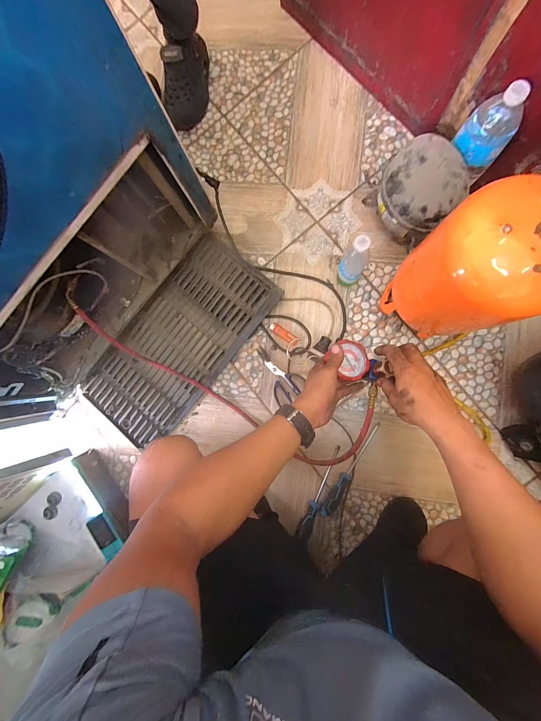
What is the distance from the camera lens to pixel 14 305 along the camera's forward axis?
0.41m

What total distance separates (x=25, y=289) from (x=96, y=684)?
0.46m

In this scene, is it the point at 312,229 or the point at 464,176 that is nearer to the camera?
the point at 464,176

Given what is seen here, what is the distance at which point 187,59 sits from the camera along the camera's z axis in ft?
2.26

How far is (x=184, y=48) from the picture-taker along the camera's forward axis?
0.68 meters

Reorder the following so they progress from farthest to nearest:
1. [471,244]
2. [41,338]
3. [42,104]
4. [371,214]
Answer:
1. [371,214]
2. [41,338]
3. [471,244]
4. [42,104]

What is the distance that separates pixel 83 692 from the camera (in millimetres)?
144

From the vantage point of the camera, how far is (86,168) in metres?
0.36

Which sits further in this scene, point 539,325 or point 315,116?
point 315,116

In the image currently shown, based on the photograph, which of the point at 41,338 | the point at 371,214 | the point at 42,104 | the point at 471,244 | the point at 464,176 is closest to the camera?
the point at 42,104

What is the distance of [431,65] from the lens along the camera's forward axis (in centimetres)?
55.8

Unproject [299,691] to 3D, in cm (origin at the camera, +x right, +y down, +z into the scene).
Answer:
(2.0, 22.5, 18.9)

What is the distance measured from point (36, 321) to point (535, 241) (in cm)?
75.1

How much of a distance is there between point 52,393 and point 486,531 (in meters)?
0.83

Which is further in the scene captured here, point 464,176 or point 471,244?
point 464,176

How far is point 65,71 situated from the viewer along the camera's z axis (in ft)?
0.94

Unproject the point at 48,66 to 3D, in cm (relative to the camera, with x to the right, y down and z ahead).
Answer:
(-22.0, -29.1, 27.5)

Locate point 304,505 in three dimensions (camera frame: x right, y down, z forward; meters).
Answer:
(0.085, 0.359, 0.687)

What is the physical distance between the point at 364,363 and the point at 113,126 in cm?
49.5

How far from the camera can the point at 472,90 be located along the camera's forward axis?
1.706 feet

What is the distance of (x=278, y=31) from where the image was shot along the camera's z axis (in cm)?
74.6

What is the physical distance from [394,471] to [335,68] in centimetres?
104.0

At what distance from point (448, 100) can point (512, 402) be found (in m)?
0.67
